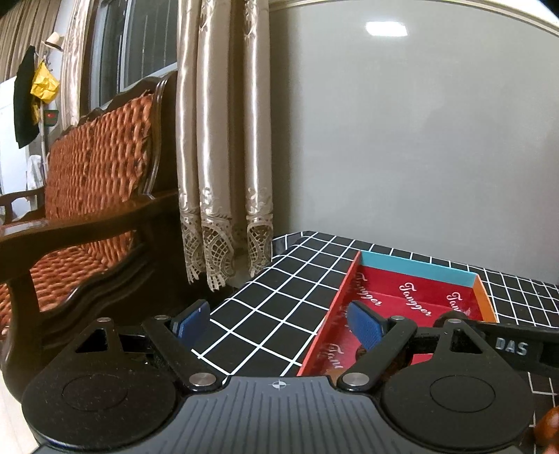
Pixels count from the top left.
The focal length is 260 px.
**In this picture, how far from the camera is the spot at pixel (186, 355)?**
7.1 cm

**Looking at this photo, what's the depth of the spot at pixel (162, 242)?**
59.9 cm

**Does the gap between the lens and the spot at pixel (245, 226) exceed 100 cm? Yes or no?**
no

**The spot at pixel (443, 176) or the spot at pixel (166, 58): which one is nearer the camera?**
the spot at pixel (443, 176)

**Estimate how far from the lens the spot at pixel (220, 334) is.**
26.2 cm

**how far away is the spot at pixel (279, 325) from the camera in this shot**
27.8 cm

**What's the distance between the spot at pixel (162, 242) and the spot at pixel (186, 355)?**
58.9 cm

